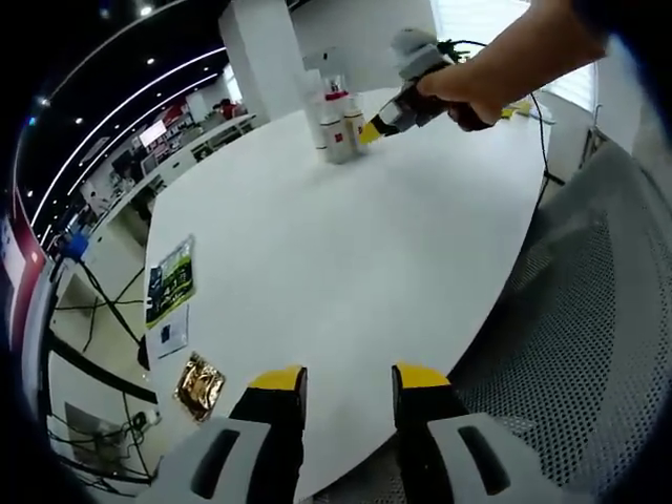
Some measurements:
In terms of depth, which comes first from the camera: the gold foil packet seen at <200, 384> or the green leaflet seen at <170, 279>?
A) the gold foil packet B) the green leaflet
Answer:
A
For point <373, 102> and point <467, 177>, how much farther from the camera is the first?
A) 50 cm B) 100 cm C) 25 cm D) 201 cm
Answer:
A
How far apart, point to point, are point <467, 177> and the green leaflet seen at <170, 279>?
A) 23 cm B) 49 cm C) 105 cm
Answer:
B
